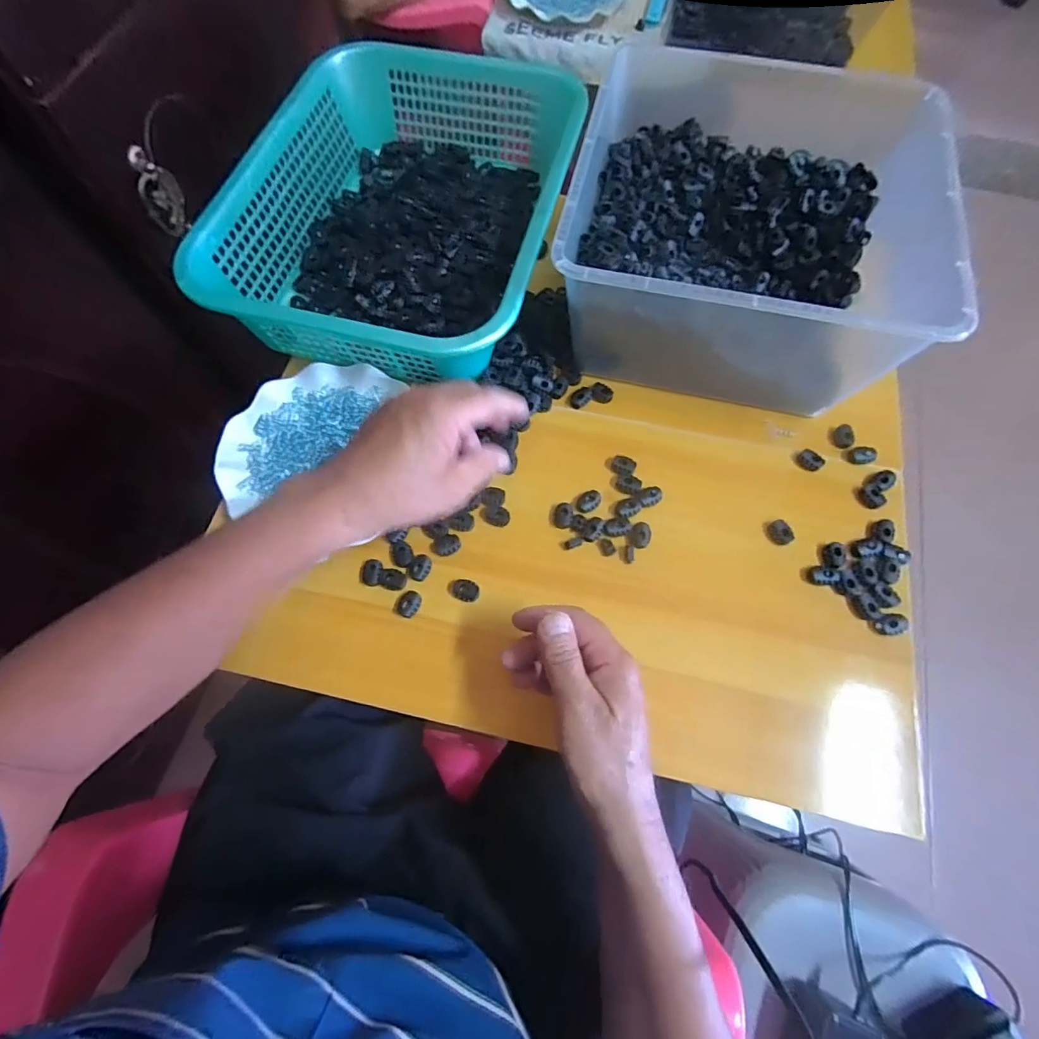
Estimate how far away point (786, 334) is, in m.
0.397
